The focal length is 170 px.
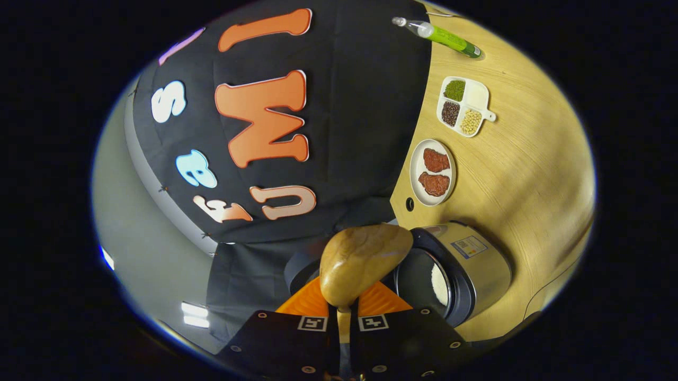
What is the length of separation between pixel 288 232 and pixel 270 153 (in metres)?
0.69

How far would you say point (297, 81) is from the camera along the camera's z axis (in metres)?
0.38

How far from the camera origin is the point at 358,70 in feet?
1.21

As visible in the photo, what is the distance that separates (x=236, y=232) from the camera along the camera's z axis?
104.6 centimetres

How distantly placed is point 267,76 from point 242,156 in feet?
1.17

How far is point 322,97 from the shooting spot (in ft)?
1.43

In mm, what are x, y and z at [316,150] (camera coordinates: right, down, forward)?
(-88, -184, 600)

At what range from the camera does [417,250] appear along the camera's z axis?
291mm

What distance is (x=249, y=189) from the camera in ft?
2.38

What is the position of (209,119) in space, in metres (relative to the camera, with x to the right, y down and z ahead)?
(-0.477, -0.308, 0.413)

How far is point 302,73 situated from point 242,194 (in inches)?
26.64

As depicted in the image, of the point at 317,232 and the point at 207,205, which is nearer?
the point at 207,205

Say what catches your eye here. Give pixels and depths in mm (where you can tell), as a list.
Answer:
- rice cooker [466, 270]: 156 mm
- wooden spoon [363, 260]

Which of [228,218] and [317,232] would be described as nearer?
[228,218]

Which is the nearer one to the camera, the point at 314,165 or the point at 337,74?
the point at 337,74

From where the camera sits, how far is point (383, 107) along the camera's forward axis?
0.48 m

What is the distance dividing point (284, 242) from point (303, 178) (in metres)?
0.67

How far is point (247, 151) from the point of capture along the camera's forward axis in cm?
55.1
